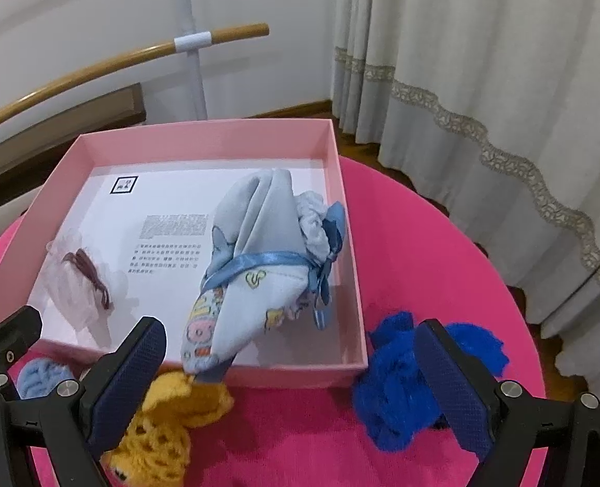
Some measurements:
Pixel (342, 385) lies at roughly 0.181 m from the camera.
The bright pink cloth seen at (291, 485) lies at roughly 0.145 m from the camera.
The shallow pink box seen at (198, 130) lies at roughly 0.293 m from the camera.
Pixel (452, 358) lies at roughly 0.085 m from the camera.
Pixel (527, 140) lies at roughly 0.725 m from the camera.
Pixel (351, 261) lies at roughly 0.186 m from the camera.
